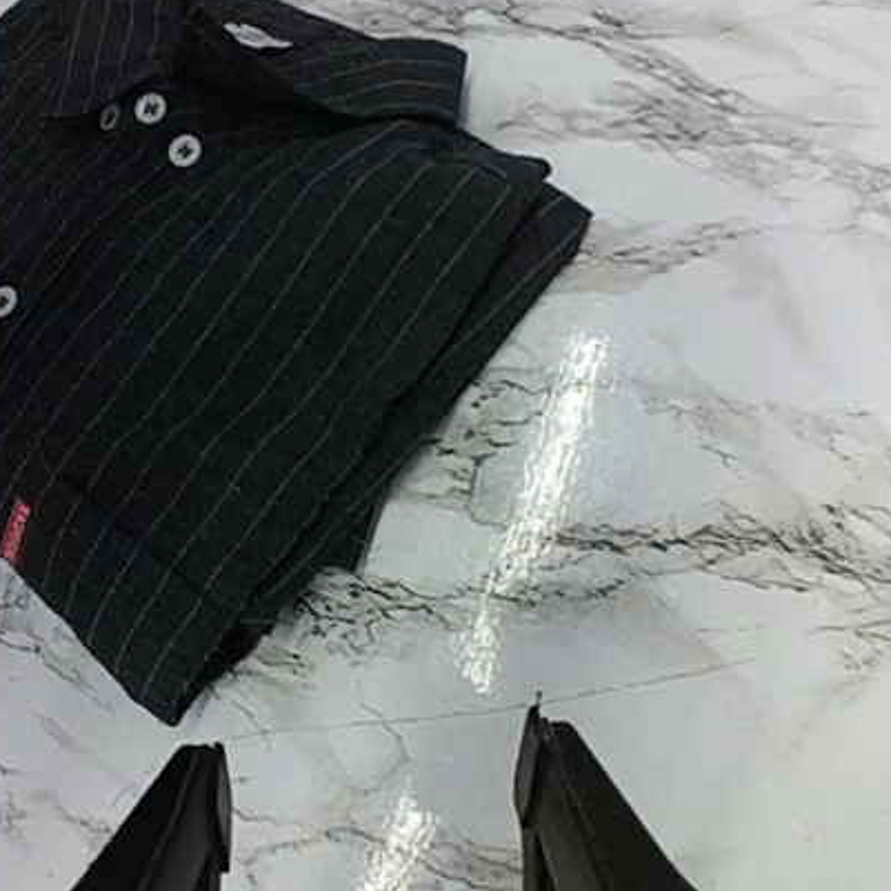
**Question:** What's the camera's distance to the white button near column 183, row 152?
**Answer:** Close to 9.7 inches.

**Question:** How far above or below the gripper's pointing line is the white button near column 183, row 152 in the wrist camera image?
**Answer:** Target offset 2.1 inches up.

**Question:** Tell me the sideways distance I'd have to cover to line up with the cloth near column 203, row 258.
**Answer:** Maybe 1.7 inches left.

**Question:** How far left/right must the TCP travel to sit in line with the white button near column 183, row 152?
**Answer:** Roughly 2.2 inches left.

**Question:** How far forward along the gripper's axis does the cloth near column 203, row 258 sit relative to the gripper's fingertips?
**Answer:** 6.2 inches along the approach axis.

